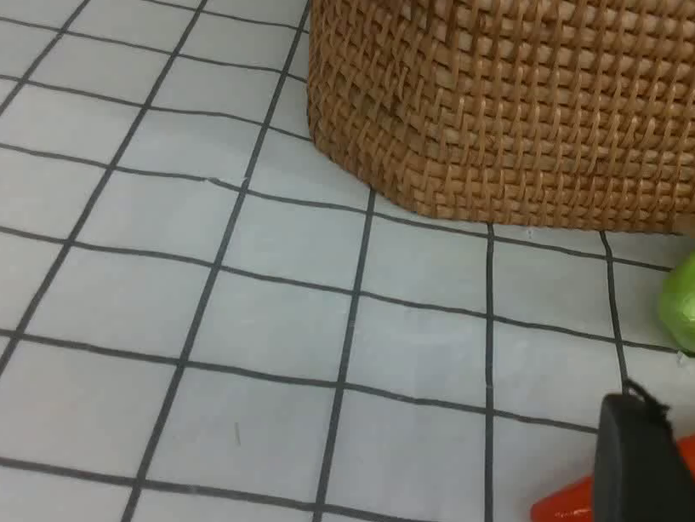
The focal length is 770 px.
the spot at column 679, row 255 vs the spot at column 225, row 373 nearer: the spot at column 225, row 373
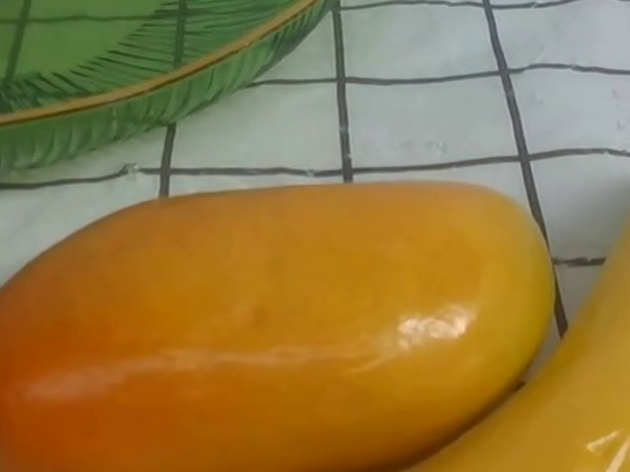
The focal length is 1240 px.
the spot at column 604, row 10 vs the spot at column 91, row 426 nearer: the spot at column 91, row 426
